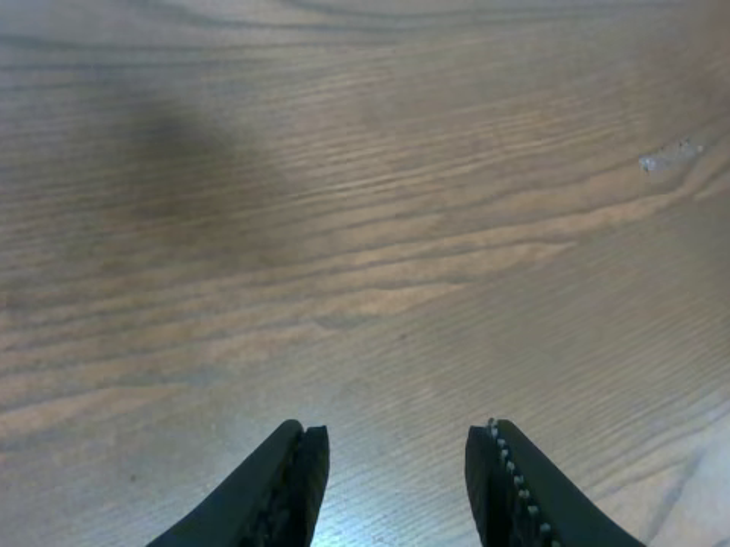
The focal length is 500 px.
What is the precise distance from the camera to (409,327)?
0.318 meters

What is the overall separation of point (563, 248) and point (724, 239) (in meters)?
0.174

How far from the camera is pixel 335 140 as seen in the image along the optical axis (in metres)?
0.337

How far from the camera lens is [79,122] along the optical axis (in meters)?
0.297

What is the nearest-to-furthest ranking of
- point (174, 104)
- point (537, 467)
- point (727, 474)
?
point (537, 467), point (174, 104), point (727, 474)

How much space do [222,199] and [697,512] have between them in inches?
15.53

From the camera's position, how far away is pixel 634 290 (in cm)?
37.3

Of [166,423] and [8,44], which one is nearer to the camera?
[166,423]

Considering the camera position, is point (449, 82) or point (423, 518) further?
point (449, 82)

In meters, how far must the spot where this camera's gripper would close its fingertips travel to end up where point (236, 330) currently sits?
0.211

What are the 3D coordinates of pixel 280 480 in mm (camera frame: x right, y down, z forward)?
(-12, 31, 74)

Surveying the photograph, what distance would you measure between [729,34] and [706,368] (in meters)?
0.363

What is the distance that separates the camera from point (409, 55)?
0.371 m

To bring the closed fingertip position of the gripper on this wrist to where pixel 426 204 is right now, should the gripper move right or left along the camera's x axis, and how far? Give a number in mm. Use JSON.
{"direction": "right", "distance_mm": 38}

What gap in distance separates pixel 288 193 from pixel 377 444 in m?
0.165

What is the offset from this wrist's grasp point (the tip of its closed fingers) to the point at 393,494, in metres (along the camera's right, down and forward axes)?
(0.011, 0.097, 0.195)

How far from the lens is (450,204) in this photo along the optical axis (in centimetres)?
34.8

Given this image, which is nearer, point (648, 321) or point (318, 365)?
point (318, 365)

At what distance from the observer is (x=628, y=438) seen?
1.115ft

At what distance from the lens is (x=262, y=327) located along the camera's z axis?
29.4 centimetres

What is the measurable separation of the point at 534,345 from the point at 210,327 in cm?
21.3

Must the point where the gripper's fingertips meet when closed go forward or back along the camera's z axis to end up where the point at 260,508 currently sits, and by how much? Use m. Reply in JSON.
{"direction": "back", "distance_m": 0.030}

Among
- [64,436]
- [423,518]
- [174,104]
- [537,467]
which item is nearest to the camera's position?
[537,467]

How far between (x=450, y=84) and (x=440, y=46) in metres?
0.034

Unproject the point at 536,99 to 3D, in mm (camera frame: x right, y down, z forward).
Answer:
(140, -142, 393)

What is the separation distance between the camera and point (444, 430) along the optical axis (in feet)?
1.006

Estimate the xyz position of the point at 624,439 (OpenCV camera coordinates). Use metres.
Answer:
(0.185, 0.119, 0.338)
